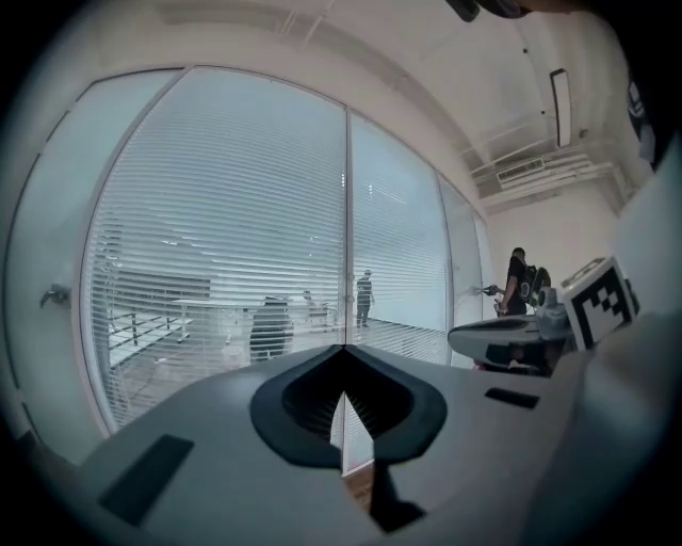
Tell me: pixel (240, 245) or pixel (363, 296), which is nearer the camera?
pixel (240, 245)
Tell me: pixel (383, 186) or pixel (211, 223), which is nearer the camera?
pixel (211, 223)
Tell me: pixel (231, 339) or pixel (326, 261), which is nearer the camera?
pixel (231, 339)
How much distance separates the camera from pixel (210, 166)?
41.4 cm
need distance pixel (383, 186) to pixel (211, 223)
87.2 cm
Between pixel (240, 245) and pixel (210, 166), what's the distance?
32.2 cm
From pixel (231, 339), how far is pixel (363, 296)?
54.0 cm
